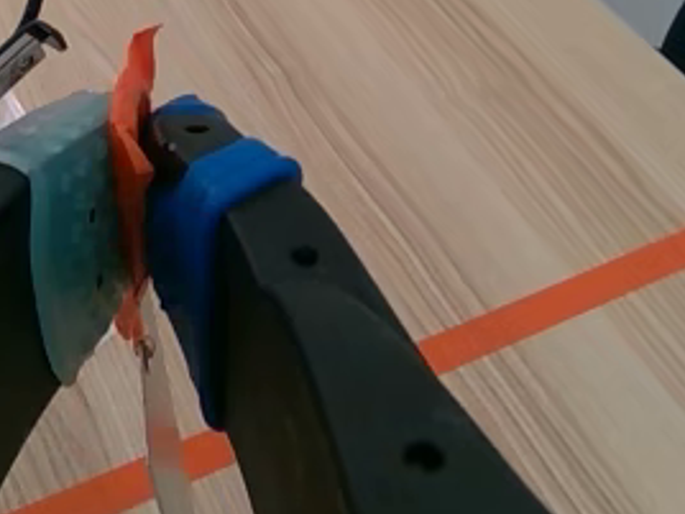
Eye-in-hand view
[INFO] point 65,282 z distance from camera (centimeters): 11.0
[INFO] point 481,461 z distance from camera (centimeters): 6.9
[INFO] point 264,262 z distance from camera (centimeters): 9.0
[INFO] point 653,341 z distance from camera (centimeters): 51.5
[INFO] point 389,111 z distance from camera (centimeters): 59.9
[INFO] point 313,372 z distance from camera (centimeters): 7.6
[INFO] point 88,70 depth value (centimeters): 60.8
